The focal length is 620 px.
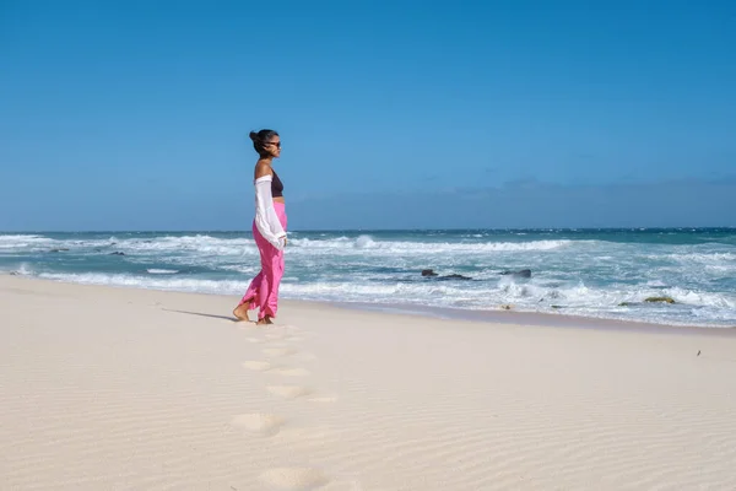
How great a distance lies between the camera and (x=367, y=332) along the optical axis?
746 cm

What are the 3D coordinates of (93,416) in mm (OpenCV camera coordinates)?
(-1398, 873, 3178)

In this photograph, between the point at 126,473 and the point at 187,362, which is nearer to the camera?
the point at 126,473

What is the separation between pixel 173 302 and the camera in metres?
11.1

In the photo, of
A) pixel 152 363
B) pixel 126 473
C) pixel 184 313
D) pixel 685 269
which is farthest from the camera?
pixel 685 269

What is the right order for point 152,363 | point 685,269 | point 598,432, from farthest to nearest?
point 685,269 → point 152,363 → point 598,432

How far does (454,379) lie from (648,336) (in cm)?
504

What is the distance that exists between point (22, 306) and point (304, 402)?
18.9 ft

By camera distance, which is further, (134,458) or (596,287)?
(596,287)

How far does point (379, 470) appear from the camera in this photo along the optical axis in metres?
2.72

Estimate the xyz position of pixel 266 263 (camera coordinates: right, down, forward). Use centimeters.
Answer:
(-113, 20, 693)

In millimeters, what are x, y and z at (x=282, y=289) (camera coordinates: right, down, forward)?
(-2254, 1151, 16469)

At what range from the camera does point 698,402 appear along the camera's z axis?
448cm

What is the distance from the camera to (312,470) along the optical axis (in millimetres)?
2650

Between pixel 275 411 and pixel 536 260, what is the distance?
83.6ft

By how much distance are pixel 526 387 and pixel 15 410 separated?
3.30m

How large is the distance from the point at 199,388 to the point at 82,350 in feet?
4.80

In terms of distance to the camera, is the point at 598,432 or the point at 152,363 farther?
the point at 152,363

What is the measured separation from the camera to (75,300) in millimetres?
9789

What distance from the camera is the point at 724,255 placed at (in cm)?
2914

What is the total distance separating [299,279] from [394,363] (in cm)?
1428

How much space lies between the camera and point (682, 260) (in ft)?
83.6

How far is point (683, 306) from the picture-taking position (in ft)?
42.2
